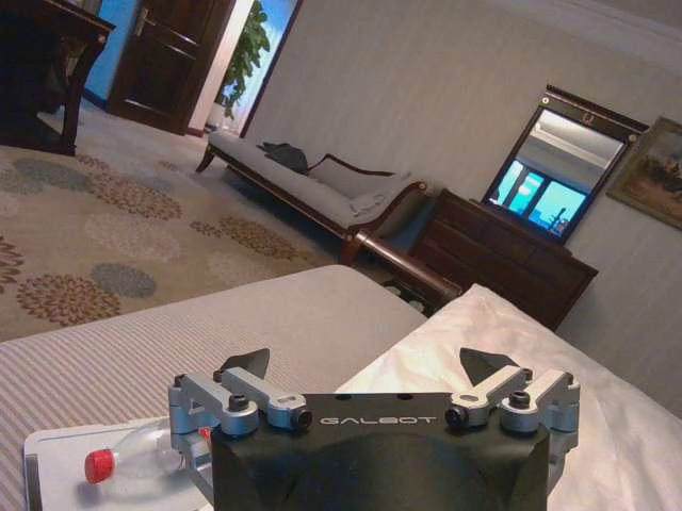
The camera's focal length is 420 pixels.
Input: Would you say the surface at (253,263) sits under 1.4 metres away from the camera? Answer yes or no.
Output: no
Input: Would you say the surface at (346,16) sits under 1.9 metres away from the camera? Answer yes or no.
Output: no
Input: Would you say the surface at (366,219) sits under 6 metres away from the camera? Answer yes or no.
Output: yes
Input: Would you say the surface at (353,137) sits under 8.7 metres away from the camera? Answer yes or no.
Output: yes
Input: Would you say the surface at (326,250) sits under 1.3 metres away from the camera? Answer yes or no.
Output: no
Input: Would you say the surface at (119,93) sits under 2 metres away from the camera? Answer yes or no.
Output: no
